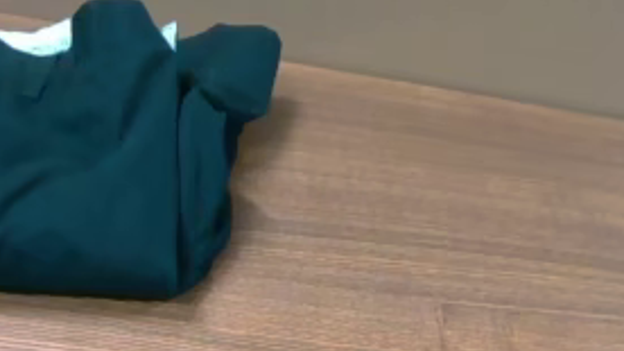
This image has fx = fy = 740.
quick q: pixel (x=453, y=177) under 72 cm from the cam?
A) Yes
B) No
A

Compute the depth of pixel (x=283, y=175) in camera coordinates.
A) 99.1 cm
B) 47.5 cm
B

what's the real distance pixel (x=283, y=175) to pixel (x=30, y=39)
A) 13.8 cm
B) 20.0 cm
B

